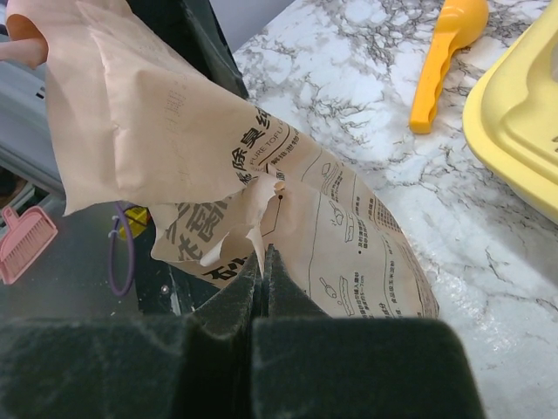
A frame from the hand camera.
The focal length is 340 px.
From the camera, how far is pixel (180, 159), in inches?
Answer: Around 4.9 in.
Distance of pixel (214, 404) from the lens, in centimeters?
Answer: Around 5.3 cm.
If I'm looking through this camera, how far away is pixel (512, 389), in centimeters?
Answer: Around 22.3 cm.
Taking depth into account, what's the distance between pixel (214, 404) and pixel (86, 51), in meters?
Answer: Around 0.116 m.
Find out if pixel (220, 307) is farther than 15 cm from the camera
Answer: No.
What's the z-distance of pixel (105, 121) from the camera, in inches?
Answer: Around 4.3 in.
